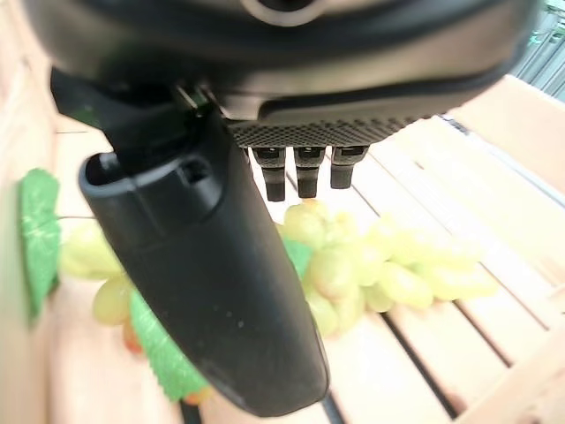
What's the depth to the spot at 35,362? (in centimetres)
Relative to the camera, the spot at 35,362 sits at a depth of 13.6 cm.
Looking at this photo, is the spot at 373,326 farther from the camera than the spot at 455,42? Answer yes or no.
yes
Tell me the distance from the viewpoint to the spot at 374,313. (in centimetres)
The camera's distance to the spot at 374,313 comes out to 18.9 cm.
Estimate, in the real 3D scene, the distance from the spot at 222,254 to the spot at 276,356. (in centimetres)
Straight-line distance, the spot at 222,254 to the spot at 276,356: 3.9 cm.
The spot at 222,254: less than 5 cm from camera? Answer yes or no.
no
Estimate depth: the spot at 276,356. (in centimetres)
In camera coordinates, the spot at 276,356 has a depth of 8.1 cm.
